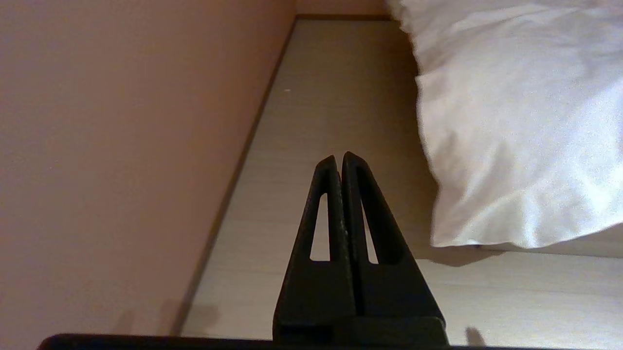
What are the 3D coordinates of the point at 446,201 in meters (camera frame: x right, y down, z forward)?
(0.322, 0.053, 0.761)

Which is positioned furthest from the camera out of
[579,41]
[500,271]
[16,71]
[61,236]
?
[500,271]

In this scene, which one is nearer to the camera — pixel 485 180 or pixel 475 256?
pixel 485 180

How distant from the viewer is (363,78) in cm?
181.6

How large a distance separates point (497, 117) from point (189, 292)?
88.9 centimetres

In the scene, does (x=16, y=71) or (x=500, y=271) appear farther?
(x=500, y=271)

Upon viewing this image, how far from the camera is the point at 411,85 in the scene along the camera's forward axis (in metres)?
1.742

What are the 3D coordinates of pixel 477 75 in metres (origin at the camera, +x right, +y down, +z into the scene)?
(0.349, -0.218, 0.665)

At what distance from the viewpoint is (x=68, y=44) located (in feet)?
1.553

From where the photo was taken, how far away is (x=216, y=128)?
1045 millimetres

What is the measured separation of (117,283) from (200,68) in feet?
1.954

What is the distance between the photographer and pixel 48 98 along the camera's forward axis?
1.465 ft

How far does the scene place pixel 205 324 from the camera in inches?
34.19

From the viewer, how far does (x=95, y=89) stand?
1.737 feet

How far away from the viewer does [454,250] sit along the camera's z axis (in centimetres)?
101.5

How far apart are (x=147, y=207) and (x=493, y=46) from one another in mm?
837

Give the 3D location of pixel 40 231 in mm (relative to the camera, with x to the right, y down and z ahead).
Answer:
(-385, 75, 447)

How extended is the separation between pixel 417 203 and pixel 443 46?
1.871 feet

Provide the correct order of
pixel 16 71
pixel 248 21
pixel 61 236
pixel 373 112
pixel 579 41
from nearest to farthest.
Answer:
pixel 16 71 → pixel 61 236 → pixel 579 41 → pixel 248 21 → pixel 373 112

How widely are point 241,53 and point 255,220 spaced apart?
2.167 feet

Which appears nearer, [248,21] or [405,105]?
[248,21]

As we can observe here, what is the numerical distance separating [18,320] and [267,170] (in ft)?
3.001

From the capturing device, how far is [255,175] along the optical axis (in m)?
1.267
